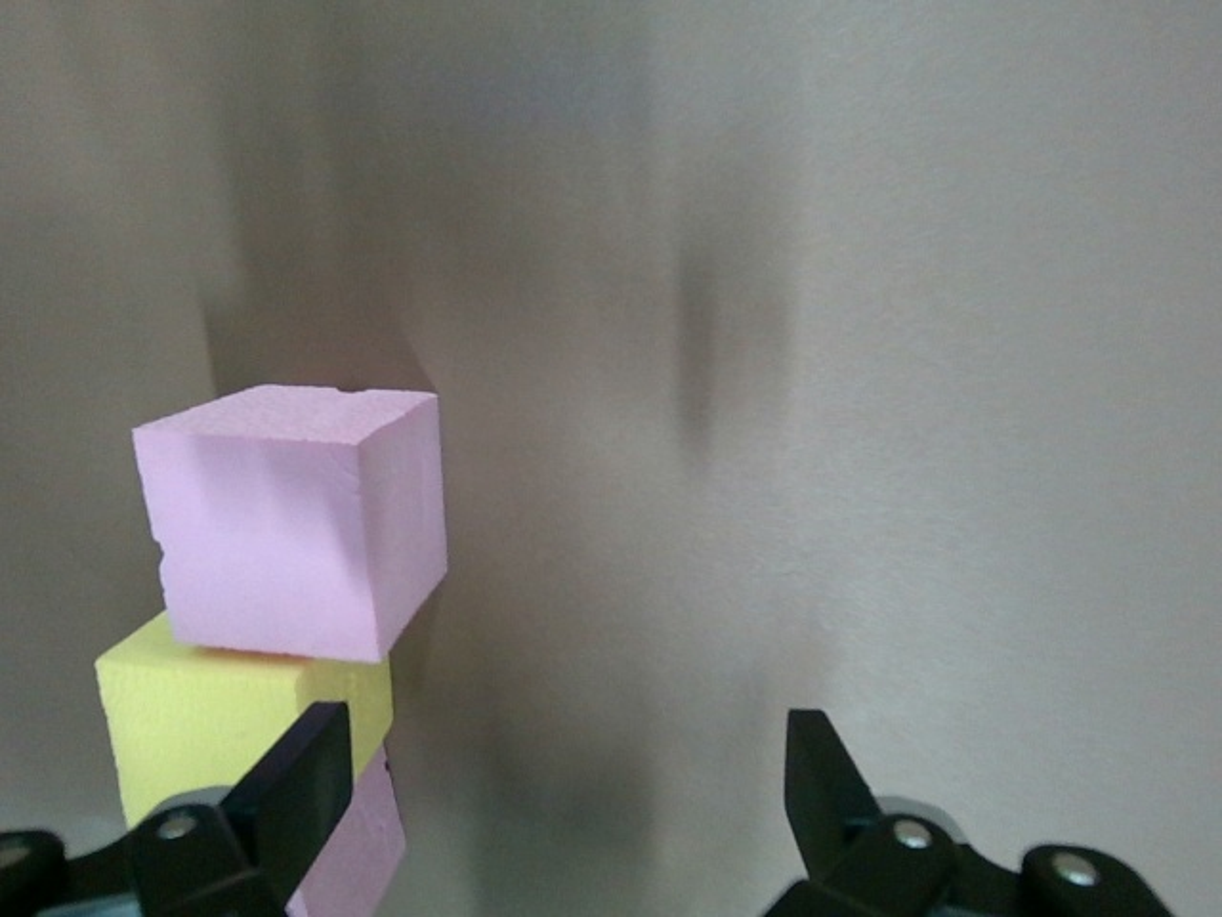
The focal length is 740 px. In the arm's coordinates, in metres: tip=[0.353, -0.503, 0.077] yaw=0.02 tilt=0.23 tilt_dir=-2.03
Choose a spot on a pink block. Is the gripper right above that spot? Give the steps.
Pink block: pixel (294, 497)
Going straight down, the gripper lands at: (612, 583)
Error right in the image ≈ -0.070 m
Error up in the image ≈ 0.049 m
Image right, in the arm's axes = (cos(yaw), sin(yaw)) = (cos(0.02), sin(0.02)) = (1.000, 0.020)
Image up, in the arm's axes = (-sin(yaw), cos(yaw)) = (-0.020, 1.000)
Move = error right * image right + error up * image up = -0.070 * (1.000, 0.020) + 0.049 * (-0.020, 1.000) = (-0.071, 0.048) m
Target = tip + move = (0.353, -0.503) + (-0.071, 0.048) = (0.282, -0.455) m
Length of the move = sqrt((-0.071)^2 + 0.048^2) = 0.086 m
Lined up (within 0.02 m)? 0.086 >= 0.02, so no
